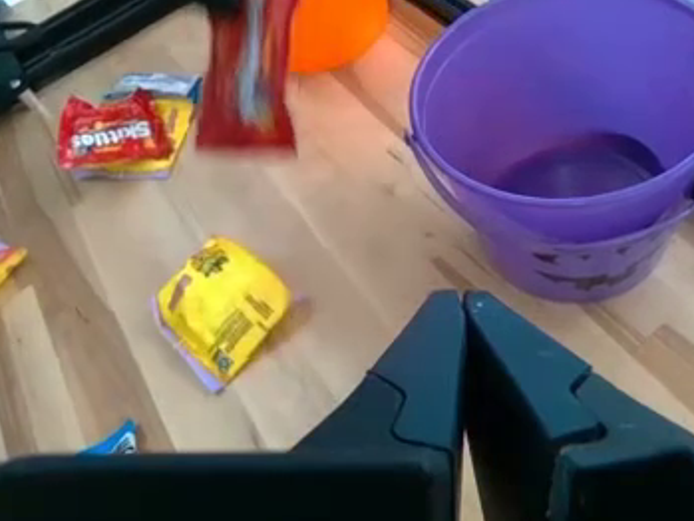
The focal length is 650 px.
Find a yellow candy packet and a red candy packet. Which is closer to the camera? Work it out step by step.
Yellow candy packet: at (223, 299), depth ≈ 38.4 cm
Red candy packet: at (245, 120), depth ≈ 26.2 cm
Depths: 26.2 < 38.4
Answer: red candy packet
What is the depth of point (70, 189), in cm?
50.1
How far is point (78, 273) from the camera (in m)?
0.45
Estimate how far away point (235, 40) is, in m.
0.27
